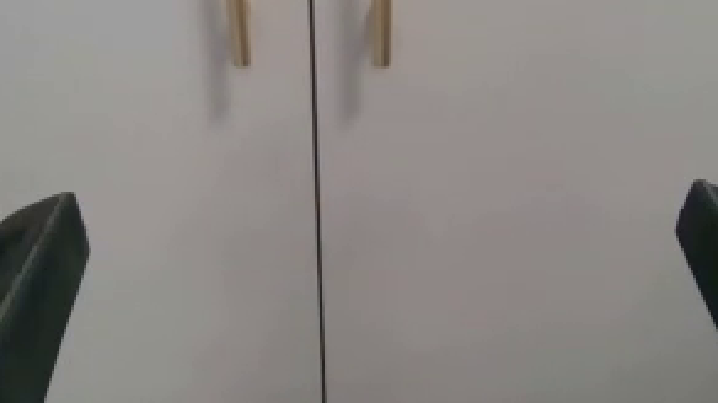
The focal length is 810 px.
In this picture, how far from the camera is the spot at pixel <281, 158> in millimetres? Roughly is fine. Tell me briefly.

Close to 499 mm.

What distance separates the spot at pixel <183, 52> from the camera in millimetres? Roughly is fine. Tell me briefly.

The spot at pixel <183, 52> sits about 462 mm away.

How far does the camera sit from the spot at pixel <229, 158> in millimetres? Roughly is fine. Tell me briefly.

Somewhere near 498 mm.

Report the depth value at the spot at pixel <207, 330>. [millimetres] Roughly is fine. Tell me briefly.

Roughly 570 mm from the viewpoint.

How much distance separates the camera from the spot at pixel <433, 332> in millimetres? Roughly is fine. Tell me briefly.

Roughly 575 mm from the viewpoint.

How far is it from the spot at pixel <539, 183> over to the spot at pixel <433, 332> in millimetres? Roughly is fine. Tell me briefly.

Roughly 138 mm.

